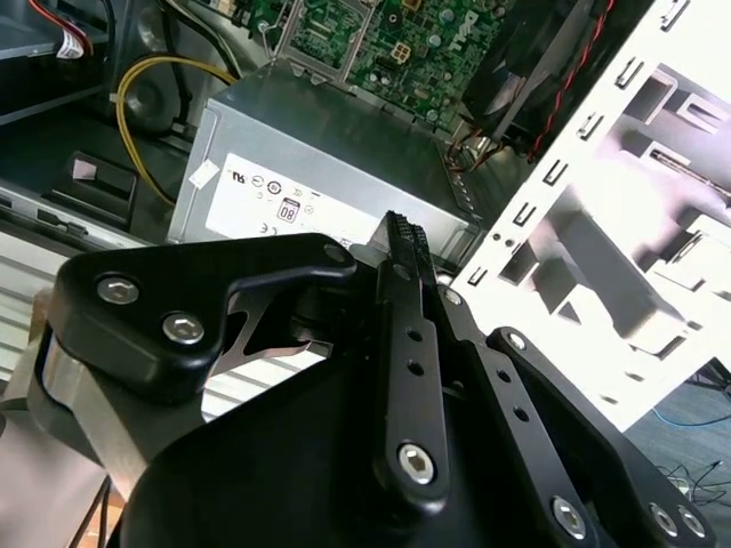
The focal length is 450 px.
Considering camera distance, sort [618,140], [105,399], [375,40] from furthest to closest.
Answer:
[618,140] → [375,40] → [105,399]

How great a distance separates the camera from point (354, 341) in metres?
0.11

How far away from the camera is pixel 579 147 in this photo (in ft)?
0.60

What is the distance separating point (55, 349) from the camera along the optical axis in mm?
76

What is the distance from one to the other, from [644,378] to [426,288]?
469mm

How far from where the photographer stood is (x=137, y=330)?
0.228 feet

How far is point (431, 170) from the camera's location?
26.4 centimetres

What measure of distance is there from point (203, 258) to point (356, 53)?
0.27 m

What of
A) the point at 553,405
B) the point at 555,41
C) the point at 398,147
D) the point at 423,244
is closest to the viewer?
the point at 553,405

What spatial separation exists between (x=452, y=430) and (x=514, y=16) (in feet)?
0.82

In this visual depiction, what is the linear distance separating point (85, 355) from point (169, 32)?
0.32 m

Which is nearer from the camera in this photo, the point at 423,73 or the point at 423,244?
the point at 423,244

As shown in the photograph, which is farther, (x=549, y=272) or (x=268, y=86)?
(x=549, y=272)

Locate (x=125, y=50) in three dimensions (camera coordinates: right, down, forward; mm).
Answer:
(-174, -160, 324)

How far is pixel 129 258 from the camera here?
0.08 metres

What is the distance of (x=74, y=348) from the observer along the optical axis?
0.07 metres

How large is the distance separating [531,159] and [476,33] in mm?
147

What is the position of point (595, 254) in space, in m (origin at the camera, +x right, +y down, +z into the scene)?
(0.175, -0.013, 0.341)

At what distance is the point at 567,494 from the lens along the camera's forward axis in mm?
69

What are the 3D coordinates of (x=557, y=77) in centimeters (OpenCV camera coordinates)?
(7.9, -7.9, 18.3)

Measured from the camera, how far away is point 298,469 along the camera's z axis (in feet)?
0.21

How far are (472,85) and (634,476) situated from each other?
0.774ft

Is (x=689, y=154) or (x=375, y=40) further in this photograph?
(x=689, y=154)
